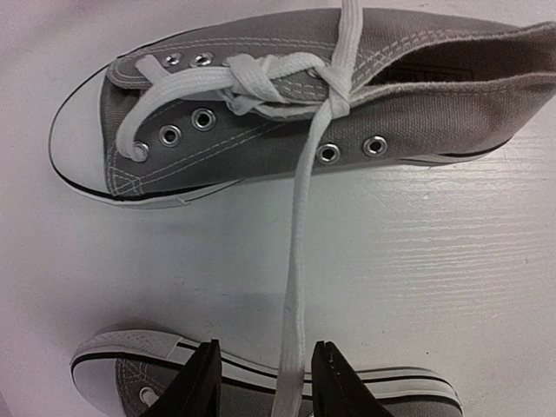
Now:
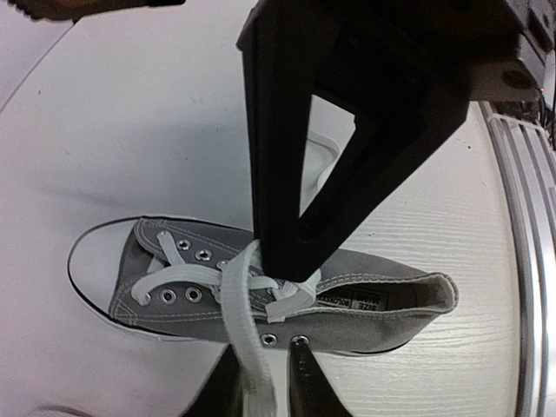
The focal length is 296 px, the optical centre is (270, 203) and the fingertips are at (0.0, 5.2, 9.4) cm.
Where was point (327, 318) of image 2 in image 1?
[408, 102]
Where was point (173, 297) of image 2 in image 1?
[177, 134]
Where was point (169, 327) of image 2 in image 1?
[186, 177]
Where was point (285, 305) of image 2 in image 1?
[342, 85]
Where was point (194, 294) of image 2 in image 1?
[204, 119]
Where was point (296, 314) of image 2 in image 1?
[364, 101]
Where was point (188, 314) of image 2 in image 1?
[205, 149]
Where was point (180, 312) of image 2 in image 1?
[192, 151]
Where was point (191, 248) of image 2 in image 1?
[183, 59]
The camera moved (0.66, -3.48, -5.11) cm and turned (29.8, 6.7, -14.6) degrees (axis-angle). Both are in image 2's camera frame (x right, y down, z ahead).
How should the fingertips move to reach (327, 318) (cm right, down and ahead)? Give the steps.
Same point in image 1: (408, 102)
Lens distortion: too large to triangulate
Estimated depth ≈ 14.6 cm
Right of the camera ≈ 3.0 cm
Down from the camera ≈ 6.1 cm
From the fingertips = (right, down, depth) − fingertips = (3.0, 6.1, 14.6) − (0.0, 5.2, 9.4) = (3.0, 0.9, 5.2) cm
Would closing now pinch that exact spot? no
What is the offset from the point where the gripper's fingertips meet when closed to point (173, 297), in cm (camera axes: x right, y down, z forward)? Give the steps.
Same point in image 1: (177, 134)
Lens distortion: too large to triangulate
Estimated depth ≈ 16.2 cm
Right of the camera ≈ -5.7 cm
Down from the camera ≈ 5.6 cm
From the fingertips = (right, down, depth) − fingertips = (-5.7, 5.6, 16.2) − (0.0, 5.2, 9.4) = (-5.7, 0.4, 6.8) cm
Would closing now pinch that exact spot? no
